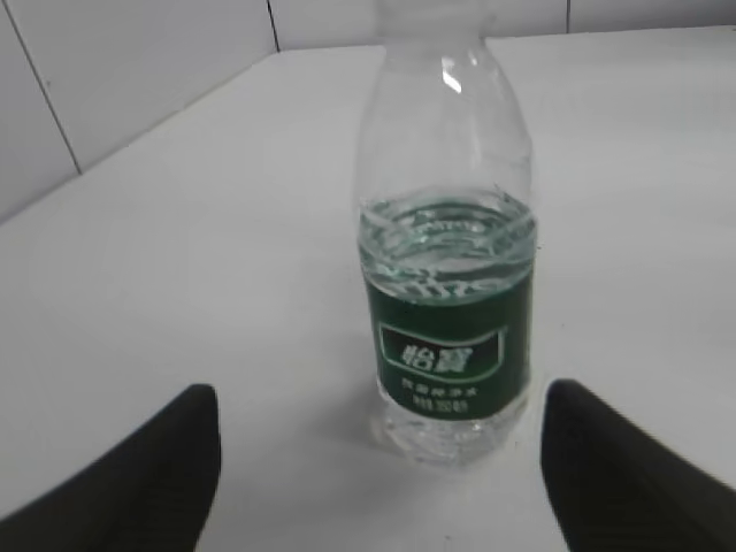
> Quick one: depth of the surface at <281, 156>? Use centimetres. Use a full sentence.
Along the camera's viewing axis, the surface at <281, 156> is 48.9 cm out.
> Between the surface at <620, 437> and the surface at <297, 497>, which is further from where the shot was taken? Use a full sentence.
Looking at the surface at <297, 497> and the surface at <620, 437>, the one further back is the surface at <297, 497>.
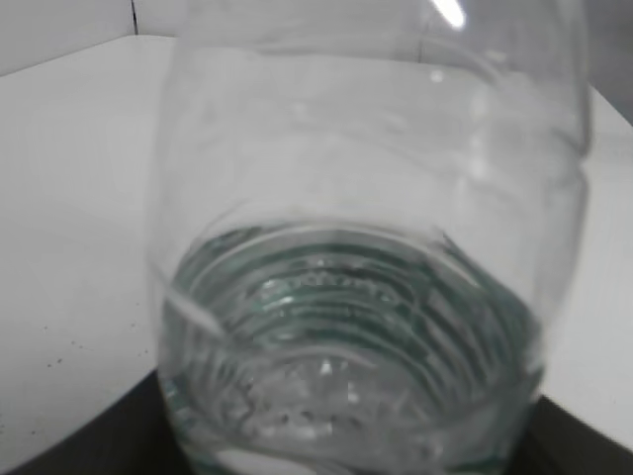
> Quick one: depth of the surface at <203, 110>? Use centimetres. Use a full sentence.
Along the camera's viewing axis, the surface at <203, 110> is 40.6 cm out.
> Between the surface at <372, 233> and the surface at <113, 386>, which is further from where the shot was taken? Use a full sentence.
Looking at the surface at <113, 386> and the surface at <372, 233>, the one further back is the surface at <372, 233>.
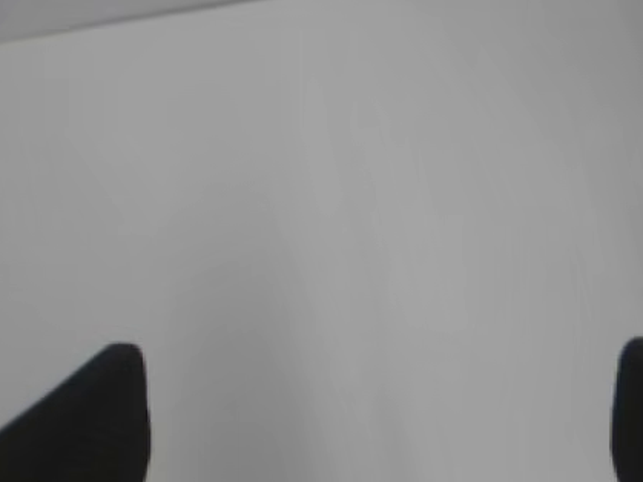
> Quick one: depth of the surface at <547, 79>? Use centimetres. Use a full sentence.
Along the camera's viewing axis, the surface at <547, 79> is 54.7 cm out.
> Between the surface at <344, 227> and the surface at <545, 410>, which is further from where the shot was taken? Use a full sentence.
Looking at the surface at <545, 410> and the surface at <344, 227>, the one further back is the surface at <344, 227>.
